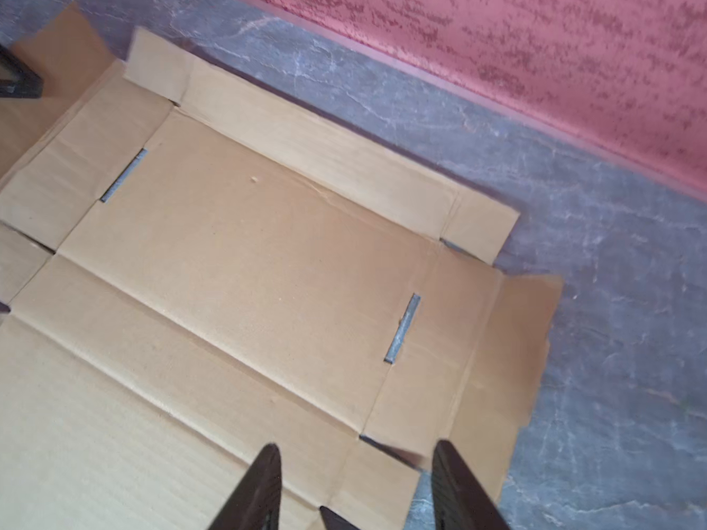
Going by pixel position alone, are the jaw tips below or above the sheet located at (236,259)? below
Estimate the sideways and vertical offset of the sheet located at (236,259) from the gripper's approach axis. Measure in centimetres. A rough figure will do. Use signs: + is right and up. [-9, -5]
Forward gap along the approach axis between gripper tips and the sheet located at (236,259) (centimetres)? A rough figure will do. 20
